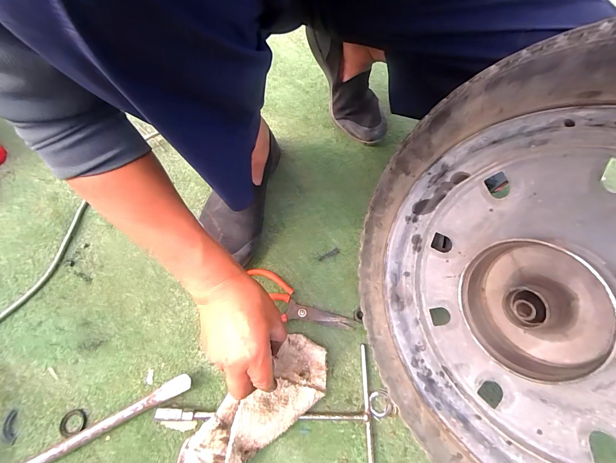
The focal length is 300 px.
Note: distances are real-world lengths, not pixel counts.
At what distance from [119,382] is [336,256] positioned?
14.20 inches

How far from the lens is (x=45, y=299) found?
46.0 cm

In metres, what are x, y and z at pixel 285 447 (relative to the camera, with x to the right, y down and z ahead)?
(-0.029, 0.285, 0.398)

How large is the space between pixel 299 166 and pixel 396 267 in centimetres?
27.6

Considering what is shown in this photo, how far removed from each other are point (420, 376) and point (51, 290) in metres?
0.547

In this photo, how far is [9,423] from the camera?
40.0 cm

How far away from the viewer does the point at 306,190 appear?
1.784 feet

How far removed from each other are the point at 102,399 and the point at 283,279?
295mm

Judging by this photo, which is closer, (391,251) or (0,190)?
(391,251)

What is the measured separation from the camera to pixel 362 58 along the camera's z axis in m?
0.515

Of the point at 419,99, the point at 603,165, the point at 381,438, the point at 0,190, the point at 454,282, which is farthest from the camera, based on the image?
the point at 0,190

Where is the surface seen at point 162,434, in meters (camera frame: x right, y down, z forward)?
(-0.191, 0.267, 0.396)

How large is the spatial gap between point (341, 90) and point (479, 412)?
0.531 meters

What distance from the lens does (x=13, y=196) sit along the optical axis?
1.741 ft

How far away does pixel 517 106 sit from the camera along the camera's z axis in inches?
10.01

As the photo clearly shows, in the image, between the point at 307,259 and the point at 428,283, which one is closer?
the point at 428,283

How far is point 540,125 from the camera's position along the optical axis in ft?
0.815

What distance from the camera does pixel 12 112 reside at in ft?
0.756

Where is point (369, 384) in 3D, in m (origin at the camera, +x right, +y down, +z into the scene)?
(0.088, 0.218, 0.431)

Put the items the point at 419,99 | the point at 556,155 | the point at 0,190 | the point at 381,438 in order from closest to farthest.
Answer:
the point at 556,155 → the point at 381,438 → the point at 419,99 → the point at 0,190

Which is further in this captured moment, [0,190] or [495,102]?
[0,190]

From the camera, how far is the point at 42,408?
1.337 feet

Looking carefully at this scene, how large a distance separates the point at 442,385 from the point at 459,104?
31.0 centimetres
